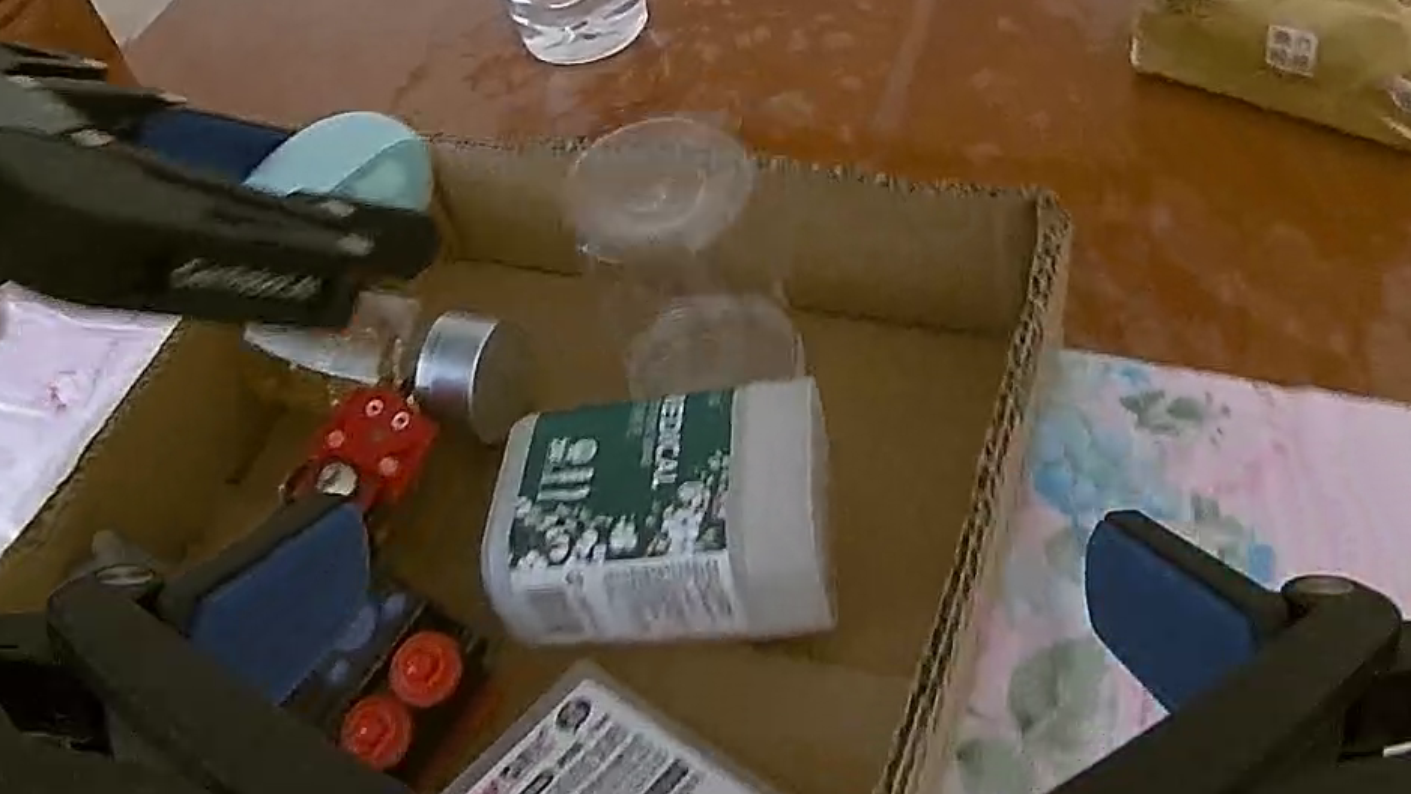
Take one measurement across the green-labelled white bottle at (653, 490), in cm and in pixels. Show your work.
True size ≈ 6.3 cm
Opposite edges: (650, 400), (659, 644)
Apparent size = sqrt((659 - 650)^2 + (644 - 400)^2) = 244 px
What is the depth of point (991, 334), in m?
0.341
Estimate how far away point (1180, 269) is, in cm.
36.1
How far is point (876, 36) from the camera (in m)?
0.478
